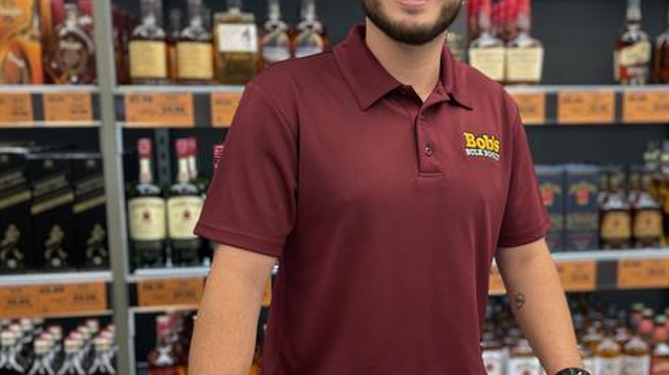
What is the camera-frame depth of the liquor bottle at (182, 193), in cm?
224.0
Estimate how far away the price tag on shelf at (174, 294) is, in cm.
212.1
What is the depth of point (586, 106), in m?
2.287
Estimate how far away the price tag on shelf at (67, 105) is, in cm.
202.7
